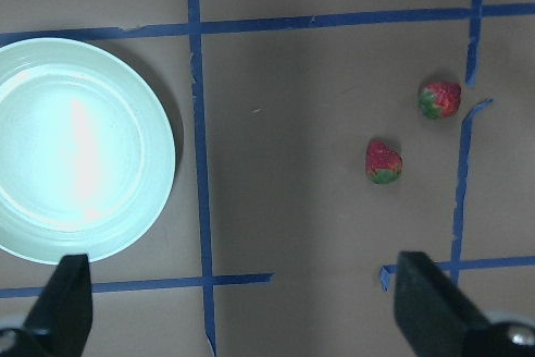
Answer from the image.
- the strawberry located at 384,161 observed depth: 17 in
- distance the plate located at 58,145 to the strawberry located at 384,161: 11 in
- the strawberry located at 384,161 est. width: 1 in
